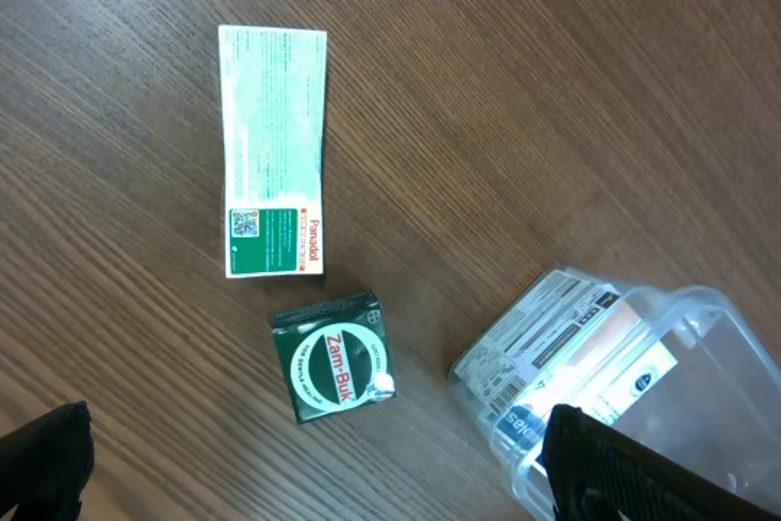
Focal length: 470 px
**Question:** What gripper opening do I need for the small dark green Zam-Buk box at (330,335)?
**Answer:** About 61 mm

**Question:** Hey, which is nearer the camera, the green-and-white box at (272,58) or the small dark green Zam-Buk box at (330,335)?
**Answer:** The green-and-white box

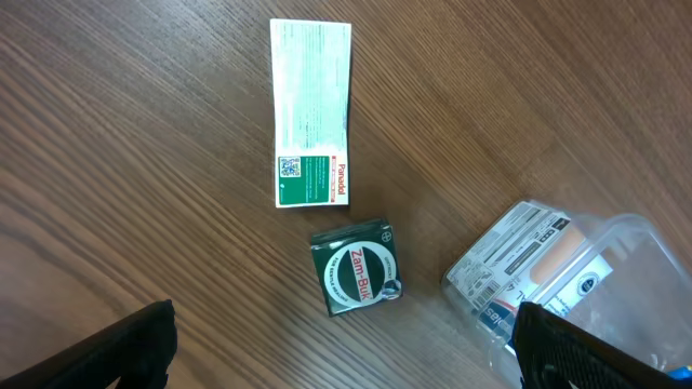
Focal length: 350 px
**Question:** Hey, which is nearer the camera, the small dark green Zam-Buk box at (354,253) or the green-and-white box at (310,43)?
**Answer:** The green-and-white box

